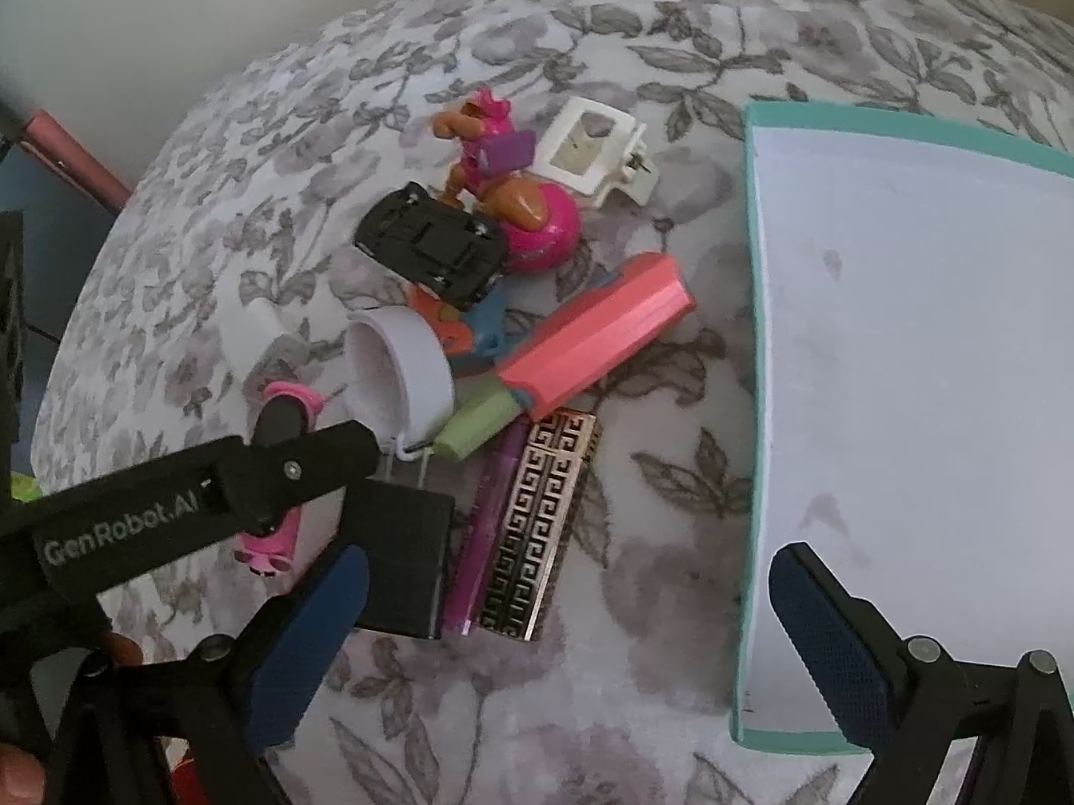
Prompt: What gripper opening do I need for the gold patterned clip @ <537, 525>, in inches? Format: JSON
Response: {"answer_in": 0.8}

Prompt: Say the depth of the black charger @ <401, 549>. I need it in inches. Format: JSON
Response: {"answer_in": 5.8}

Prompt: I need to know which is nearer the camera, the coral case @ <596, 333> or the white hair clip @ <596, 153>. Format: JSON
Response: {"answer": "coral case"}

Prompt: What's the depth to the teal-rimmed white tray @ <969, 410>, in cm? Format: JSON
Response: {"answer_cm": 13.4}

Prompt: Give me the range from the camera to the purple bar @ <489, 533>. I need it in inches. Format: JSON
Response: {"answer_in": 6.3}

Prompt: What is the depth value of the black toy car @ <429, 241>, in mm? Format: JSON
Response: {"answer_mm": 168}

